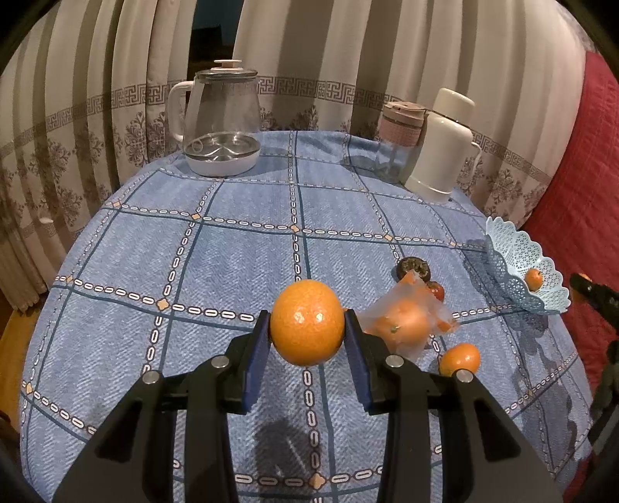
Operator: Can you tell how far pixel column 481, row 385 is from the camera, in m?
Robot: Its depth is about 0.054 meters.
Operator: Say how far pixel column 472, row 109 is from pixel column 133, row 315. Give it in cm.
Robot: 62.5 centimeters or so.
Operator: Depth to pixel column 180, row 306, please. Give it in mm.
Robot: 186 millimeters.
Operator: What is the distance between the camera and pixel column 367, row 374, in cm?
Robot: That's 7.1 centimeters.
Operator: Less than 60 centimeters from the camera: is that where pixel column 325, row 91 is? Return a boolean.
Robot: True
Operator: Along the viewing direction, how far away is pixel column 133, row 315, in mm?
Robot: It's about 164 millimeters away.
